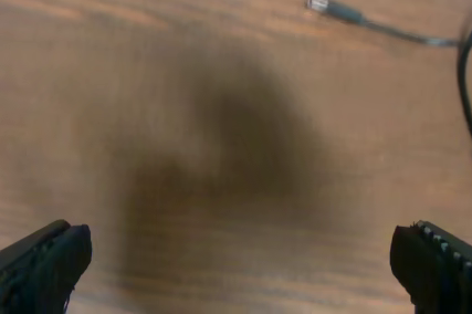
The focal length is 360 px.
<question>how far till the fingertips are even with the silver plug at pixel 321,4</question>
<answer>Approx. 21.9cm.</answer>
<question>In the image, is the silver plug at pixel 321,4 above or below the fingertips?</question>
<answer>In the image, the silver plug at pixel 321,4 is above the fingertips.</answer>
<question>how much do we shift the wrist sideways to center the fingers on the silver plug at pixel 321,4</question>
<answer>6.1cm to the right to line up with the silver plug at pixel 321,4.</answer>
